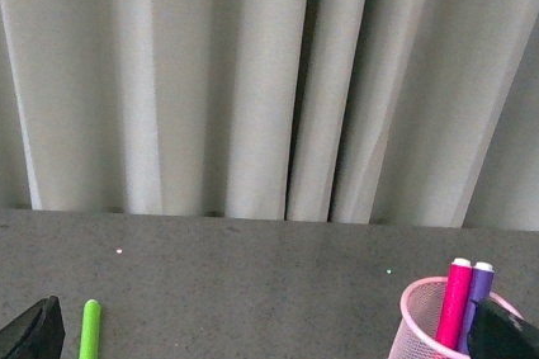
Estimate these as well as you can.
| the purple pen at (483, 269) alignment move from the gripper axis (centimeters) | right: 18 / down: 14 |
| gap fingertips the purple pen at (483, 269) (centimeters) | 31 |
